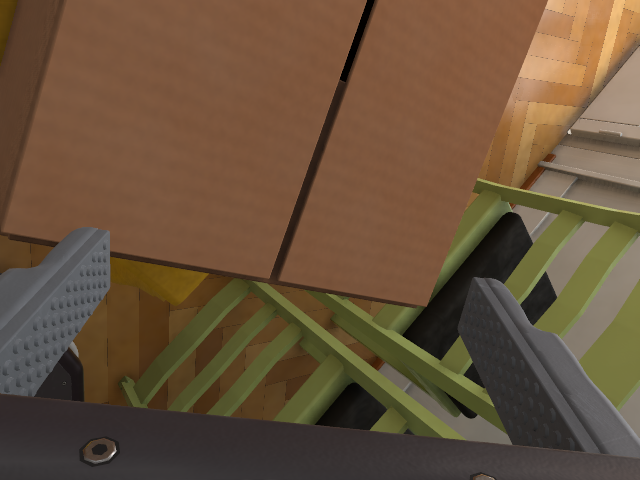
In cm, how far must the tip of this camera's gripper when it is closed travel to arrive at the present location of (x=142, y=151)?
12.0

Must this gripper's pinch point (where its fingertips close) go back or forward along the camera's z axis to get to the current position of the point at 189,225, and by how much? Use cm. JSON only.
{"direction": "forward", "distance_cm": 10.2}

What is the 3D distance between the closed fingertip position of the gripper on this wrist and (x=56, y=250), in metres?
0.067

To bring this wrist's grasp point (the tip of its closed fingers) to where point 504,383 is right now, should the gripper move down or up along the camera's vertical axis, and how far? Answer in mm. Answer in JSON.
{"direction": "down", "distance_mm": 24}

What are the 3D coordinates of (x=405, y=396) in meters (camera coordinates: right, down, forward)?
(0.143, 0.262, 0.873)

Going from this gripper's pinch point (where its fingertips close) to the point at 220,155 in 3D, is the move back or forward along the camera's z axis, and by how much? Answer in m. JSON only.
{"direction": "forward", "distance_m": 0.100}

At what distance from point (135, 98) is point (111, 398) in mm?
1271

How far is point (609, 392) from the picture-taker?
701 mm

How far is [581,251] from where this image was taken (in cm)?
170.9

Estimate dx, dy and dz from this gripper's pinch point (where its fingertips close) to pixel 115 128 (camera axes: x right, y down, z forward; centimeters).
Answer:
(-8.2, -6.3, 6.8)

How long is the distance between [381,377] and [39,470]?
905mm

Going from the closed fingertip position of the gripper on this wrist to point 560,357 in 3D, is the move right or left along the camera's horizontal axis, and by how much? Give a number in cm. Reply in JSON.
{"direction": "right", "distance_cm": 6.7}

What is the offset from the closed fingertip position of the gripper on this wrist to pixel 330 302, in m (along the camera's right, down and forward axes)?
(0.032, 0.126, 0.996)

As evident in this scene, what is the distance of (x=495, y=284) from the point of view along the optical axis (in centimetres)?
15.9

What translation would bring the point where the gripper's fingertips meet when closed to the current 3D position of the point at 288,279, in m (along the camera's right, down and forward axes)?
(-0.010, 0.010, 0.148)

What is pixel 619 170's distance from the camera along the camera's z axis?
1816 millimetres

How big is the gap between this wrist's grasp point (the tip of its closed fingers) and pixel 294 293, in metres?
1.396

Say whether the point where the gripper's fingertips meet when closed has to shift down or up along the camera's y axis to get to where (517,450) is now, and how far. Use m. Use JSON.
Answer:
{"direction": "down", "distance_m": 0.018}

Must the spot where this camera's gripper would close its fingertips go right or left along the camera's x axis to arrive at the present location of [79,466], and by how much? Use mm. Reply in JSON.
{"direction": "left", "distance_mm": 20}

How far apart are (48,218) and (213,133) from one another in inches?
3.32
